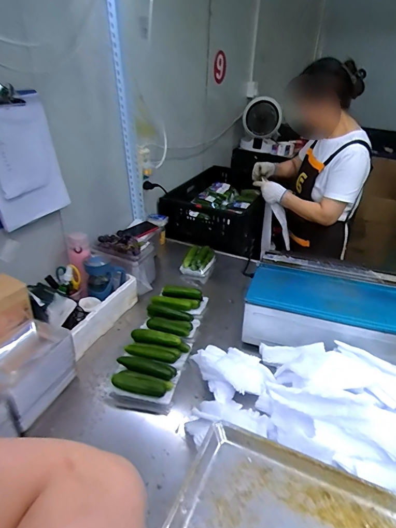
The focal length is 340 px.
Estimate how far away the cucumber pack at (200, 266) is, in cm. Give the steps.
Edge pixels: (205, 246), (192, 280)
True span ≈ 14.4 cm
Span in pixels = √((205 - 192)² + (280 - 246)²) = 36 px
Distance from the camera = focal length × true span / span in pixels = 340 × 14.4 / 36 = 136.0 cm
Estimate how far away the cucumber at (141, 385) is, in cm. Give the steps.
Edge pixels: (112, 376), (170, 390)
True span ≈ 14.5 cm
Span in pixels = √((170 - 112)² + (390 - 376)²) = 60 px
Distance from the camera = focal length × true span / span in pixels = 340 × 14.5 / 60 = 82.2 cm
